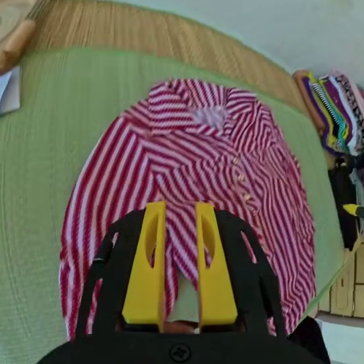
more distant: the spot at pixel column 303, row 266 or the spot at pixel column 185, row 140: spot at pixel column 303, row 266
the green mat at column 23, row 165 depth estimate (centimetres): 22.0
nearest to cam (the spot at pixel column 144, row 310|the spot at pixel column 276, row 68): spot at pixel column 144, row 310
